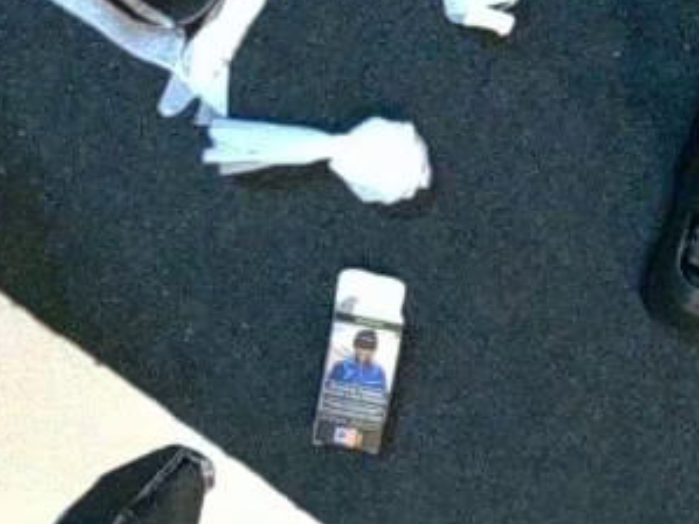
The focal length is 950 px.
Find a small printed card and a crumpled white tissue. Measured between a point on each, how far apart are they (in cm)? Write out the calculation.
Small printed card: at (358, 361), depth ≈ 65.0 cm
Crumpled white tissue: at (349, 155), depth ≈ 60.1 cm
Offset across the image ≈ 13.1 cm
Depth offset = 65.0 - 60.1 = 4.9 cm
Straight-line distance = √(offset across the image² + depth offset²) = √(13.1² + 4.9²) = 14.0 cm
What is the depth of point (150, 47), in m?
0.599
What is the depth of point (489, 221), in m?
0.636
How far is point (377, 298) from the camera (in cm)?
64.7
